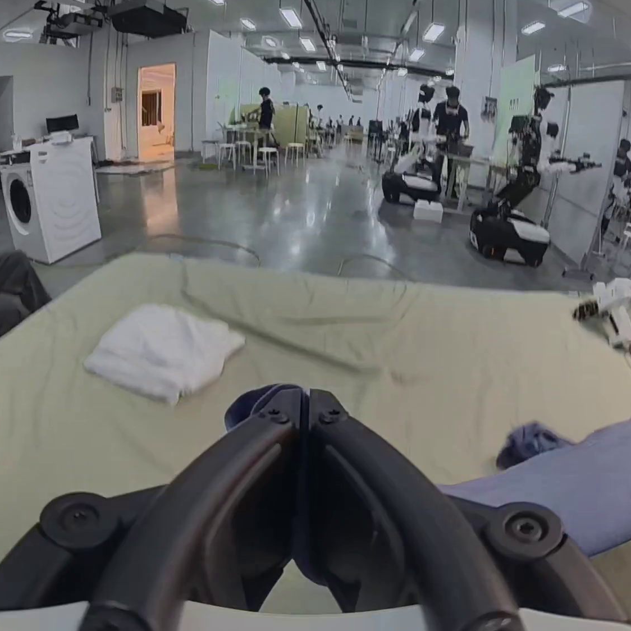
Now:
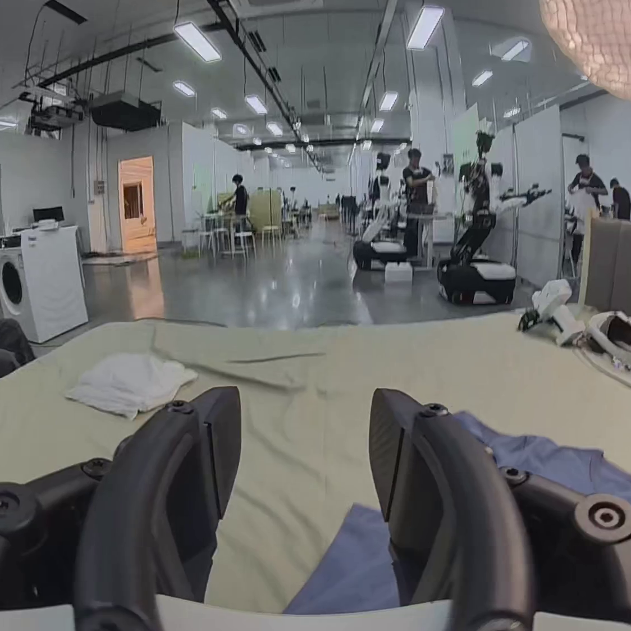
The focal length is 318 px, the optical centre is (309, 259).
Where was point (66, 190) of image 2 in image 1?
[82, 97]
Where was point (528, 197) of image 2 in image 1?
[577, 165]
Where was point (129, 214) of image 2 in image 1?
[146, 121]
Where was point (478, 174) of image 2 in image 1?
[530, 129]
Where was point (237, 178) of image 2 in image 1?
[264, 91]
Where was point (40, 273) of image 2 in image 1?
[51, 190]
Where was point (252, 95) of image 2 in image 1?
[288, 7]
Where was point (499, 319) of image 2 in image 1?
[554, 301]
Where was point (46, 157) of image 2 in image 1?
[62, 65]
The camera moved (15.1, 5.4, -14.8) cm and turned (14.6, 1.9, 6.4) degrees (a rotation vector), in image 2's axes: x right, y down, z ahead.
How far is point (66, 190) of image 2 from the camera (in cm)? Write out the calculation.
Same point in image 1: (82, 97)
Lens distortion: too large to triangulate
Estimated depth ≈ 591.2 cm
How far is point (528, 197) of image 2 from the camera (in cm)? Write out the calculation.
Same point in image 1: (577, 165)
Lens distortion: too large to triangulate
Estimated depth ≈ 228.2 cm
